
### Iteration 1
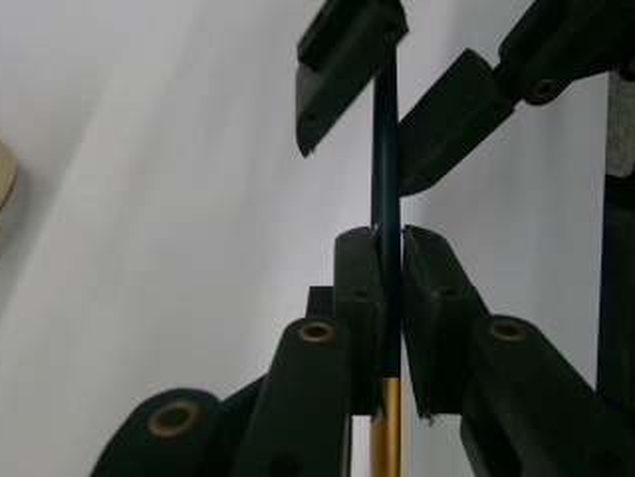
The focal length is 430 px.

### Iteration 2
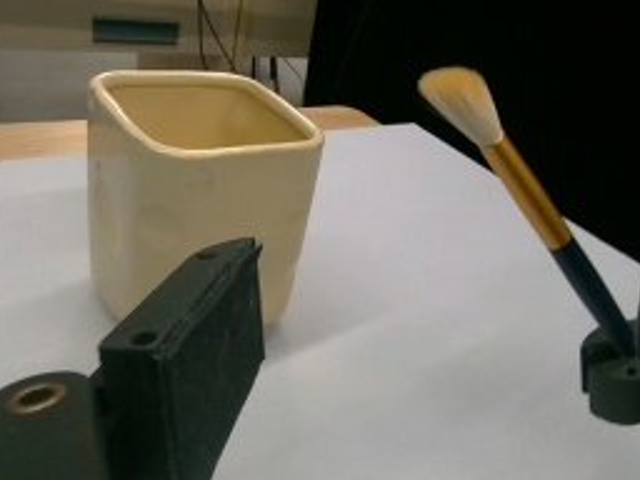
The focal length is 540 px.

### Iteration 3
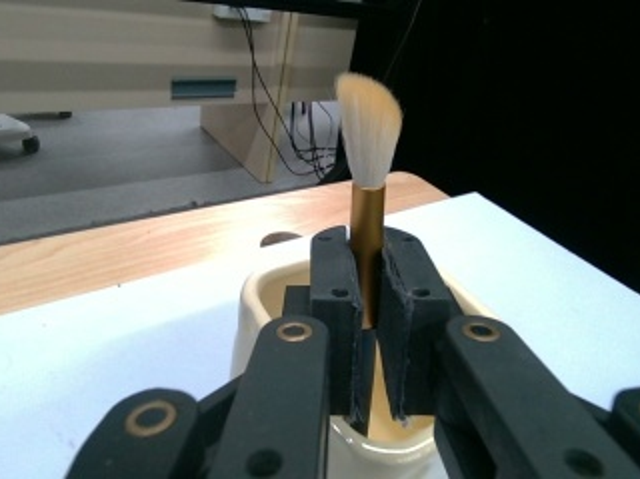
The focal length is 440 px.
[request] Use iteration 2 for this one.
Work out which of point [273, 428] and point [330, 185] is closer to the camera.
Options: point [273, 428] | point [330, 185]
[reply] point [273, 428]
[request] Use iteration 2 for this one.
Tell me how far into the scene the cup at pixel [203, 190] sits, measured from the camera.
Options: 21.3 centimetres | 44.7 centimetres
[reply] 21.3 centimetres
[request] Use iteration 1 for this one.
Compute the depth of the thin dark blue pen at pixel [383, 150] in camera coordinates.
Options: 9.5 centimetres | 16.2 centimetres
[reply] 9.5 centimetres
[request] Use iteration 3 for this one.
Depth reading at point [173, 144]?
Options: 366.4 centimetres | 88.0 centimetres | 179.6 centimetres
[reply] 179.6 centimetres
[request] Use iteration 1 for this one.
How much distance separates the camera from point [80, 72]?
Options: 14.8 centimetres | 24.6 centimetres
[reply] 24.6 centimetres
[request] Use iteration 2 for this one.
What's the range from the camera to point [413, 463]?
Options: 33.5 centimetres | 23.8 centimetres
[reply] 23.8 centimetres
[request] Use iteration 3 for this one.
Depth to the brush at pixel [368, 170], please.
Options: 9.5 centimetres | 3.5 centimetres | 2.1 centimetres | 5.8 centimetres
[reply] 9.5 centimetres
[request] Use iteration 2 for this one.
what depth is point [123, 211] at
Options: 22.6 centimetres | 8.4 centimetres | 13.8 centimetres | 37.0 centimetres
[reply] 22.6 centimetres
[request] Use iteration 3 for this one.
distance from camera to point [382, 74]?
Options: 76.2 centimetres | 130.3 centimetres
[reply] 130.3 centimetres
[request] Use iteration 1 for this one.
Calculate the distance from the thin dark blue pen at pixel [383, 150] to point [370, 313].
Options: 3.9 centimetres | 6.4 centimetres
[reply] 3.9 centimetres
